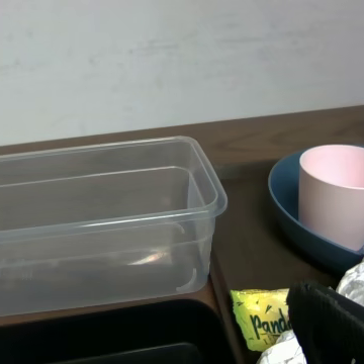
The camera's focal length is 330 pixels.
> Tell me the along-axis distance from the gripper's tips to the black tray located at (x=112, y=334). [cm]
10.2 cm.
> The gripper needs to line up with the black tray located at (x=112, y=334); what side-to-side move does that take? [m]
Left 0.016 m.
